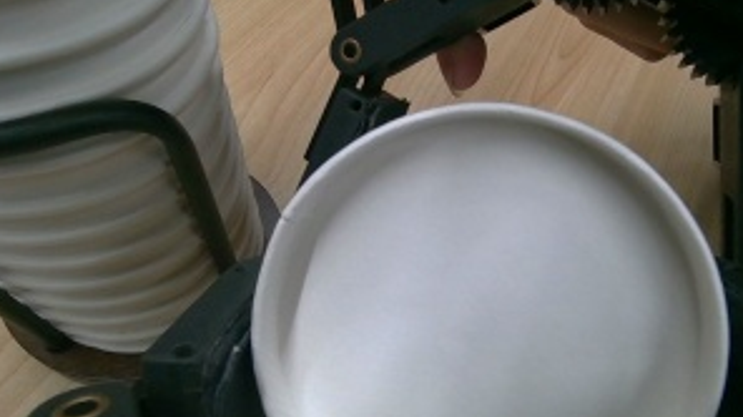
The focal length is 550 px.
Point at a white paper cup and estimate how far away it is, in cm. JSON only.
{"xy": [490, 310], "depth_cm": 7.9}
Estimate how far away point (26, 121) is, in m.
0.102
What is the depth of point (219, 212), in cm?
16.9
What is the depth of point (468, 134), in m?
0.077
